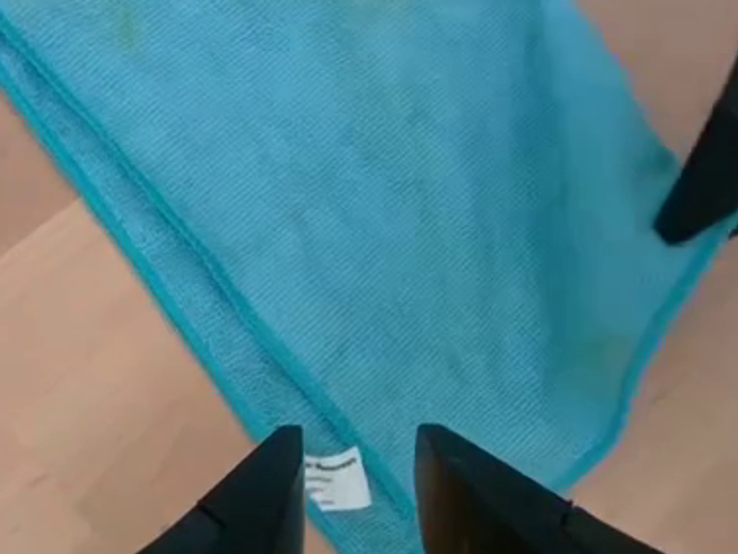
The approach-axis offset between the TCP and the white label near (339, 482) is 103 mm.
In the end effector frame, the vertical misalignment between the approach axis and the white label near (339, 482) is 69 mm down.
